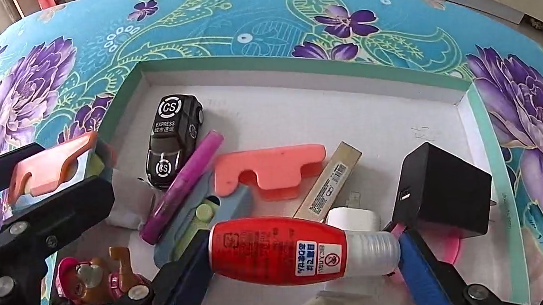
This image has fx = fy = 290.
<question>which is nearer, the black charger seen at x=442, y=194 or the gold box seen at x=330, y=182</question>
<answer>That's the black charger.</answer>
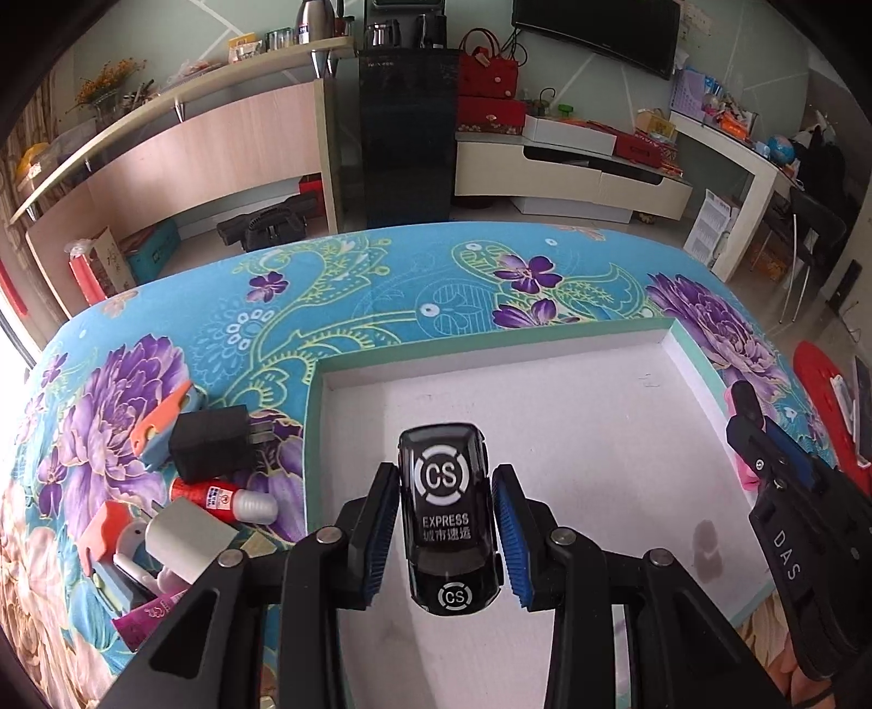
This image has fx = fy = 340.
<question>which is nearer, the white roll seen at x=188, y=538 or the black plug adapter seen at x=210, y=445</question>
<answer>That's the white roll.</answer>
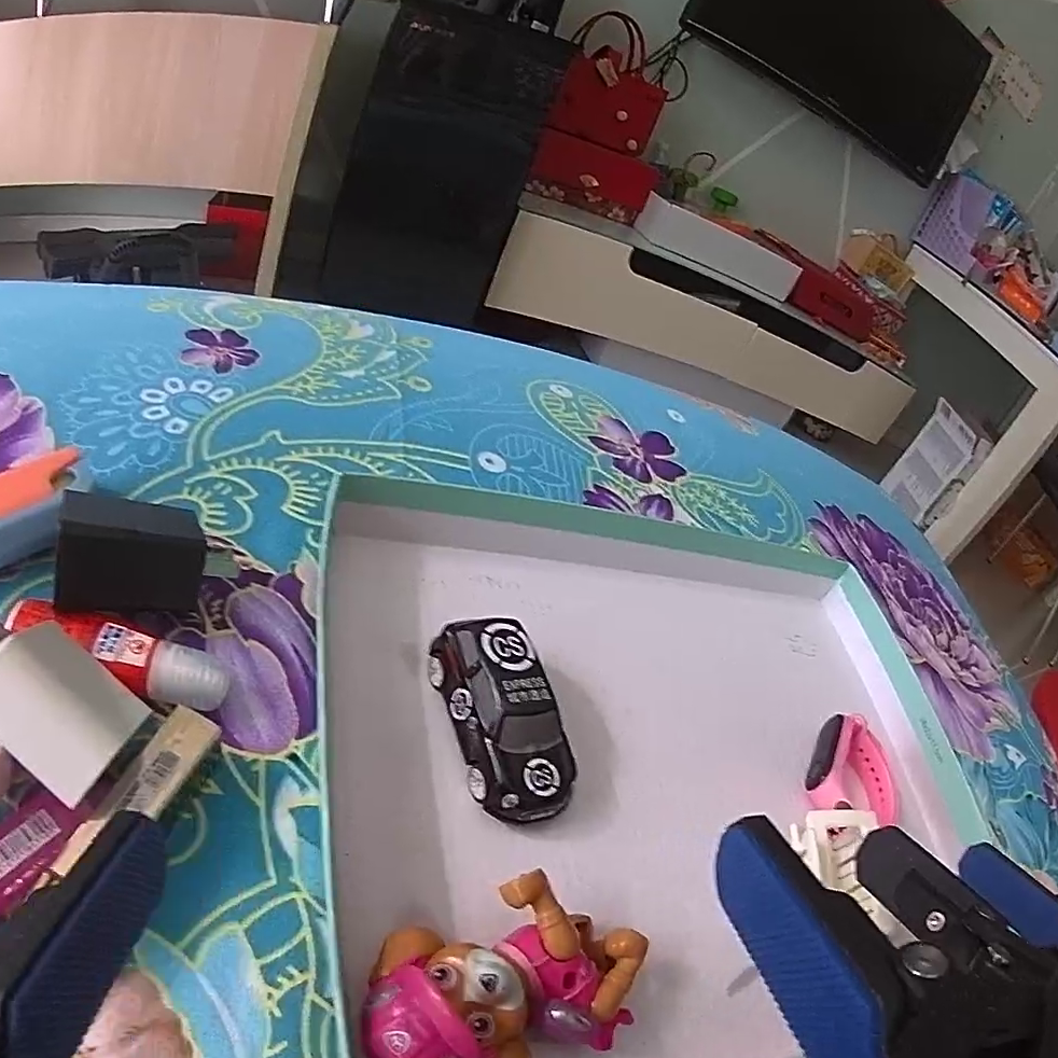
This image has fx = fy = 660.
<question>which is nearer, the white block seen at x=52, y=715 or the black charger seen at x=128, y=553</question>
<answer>That's the white block.</answer>
